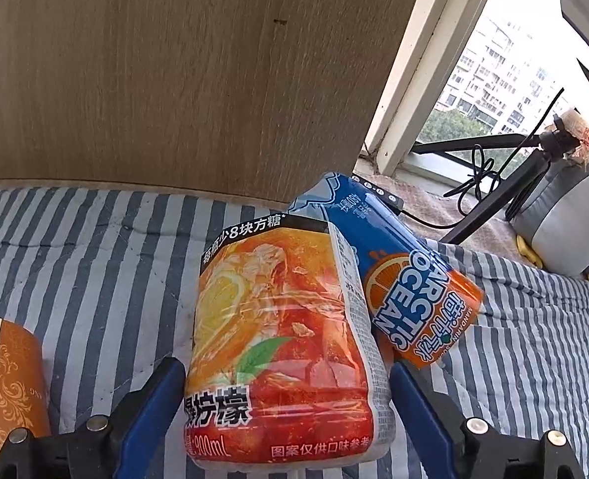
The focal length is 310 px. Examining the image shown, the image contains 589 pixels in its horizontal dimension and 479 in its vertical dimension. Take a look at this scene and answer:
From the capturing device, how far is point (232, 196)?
10.21 inches

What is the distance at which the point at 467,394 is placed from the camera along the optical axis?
18.0cm

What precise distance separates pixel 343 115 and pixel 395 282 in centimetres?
13.3

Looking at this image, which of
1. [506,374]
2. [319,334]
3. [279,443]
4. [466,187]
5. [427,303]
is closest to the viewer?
[279,443]

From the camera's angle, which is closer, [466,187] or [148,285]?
[148,285]

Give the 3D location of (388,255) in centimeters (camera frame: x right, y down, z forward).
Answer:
(5.2, 0.8, 16.4)

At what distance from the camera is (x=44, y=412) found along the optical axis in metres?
0.093

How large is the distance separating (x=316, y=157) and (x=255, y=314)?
0.565ft

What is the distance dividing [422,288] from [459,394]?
101 millimetres

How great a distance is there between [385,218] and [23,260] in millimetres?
255

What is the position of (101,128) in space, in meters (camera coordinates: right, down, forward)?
(-0.160, -0.099, 0.209)

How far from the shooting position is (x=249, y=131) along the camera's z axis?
22.7 centimetres

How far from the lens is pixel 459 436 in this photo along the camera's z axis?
0.060 m

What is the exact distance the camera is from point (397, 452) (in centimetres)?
14.6

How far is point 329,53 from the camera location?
187mm

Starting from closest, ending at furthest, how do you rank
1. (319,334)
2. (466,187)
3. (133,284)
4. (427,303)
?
(319,334), (427,303), (133,284), (466,187)

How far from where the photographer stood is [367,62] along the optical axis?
0.191 m

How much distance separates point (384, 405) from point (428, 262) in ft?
0.319

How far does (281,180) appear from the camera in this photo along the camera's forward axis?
0.256m

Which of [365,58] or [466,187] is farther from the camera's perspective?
[466,187]

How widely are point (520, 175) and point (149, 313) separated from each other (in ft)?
1.102

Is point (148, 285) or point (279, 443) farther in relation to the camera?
point (148, 285)

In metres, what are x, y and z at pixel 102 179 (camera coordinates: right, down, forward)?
(-0.176, -0.061, 0.241)
